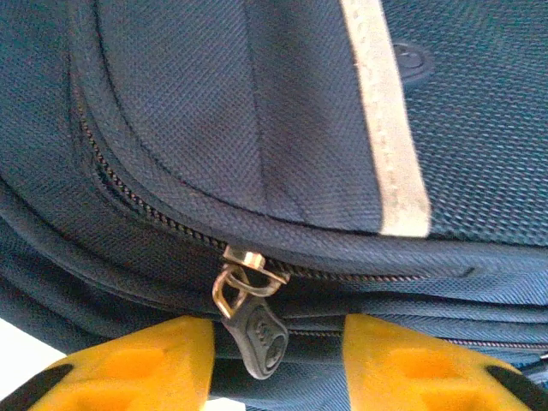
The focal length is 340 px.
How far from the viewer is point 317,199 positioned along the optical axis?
6.7 centimetres

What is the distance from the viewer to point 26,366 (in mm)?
147

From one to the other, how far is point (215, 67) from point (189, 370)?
0.065m

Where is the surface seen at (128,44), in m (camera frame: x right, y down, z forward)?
(-0.033, -0.037, 0.076)

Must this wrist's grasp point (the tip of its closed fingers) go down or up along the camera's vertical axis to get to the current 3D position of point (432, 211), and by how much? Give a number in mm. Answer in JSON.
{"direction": "up", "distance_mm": 33}

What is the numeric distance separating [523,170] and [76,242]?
11.5cm

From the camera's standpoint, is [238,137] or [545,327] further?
[545,327]

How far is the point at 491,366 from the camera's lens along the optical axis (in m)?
0.064

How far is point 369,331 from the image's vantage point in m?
0.079

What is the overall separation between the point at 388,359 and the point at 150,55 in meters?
0.082

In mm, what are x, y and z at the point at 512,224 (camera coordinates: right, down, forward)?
(53, 4, 74)

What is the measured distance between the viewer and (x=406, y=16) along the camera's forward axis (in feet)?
0.256

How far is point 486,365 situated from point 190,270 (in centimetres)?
7.0

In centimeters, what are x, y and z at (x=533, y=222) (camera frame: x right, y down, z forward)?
(5.8, 0.3, 7.4)

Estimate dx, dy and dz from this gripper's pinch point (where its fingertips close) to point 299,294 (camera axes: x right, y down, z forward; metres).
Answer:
(0.006, -0.010, 0.001)

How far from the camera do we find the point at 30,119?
85 mm

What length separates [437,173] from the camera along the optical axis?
7.4 cm

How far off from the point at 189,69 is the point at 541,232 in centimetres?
8.5

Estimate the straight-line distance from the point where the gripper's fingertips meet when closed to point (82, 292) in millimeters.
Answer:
60

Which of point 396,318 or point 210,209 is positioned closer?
point 210,209

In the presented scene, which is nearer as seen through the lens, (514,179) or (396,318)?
(514,179)

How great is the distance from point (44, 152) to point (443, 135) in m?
0.097

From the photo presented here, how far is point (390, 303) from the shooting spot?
9.8cm

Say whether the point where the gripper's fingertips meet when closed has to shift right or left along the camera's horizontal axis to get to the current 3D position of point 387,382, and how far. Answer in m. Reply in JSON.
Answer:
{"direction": "right", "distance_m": 0.020}

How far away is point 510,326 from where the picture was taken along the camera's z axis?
0.101 metres
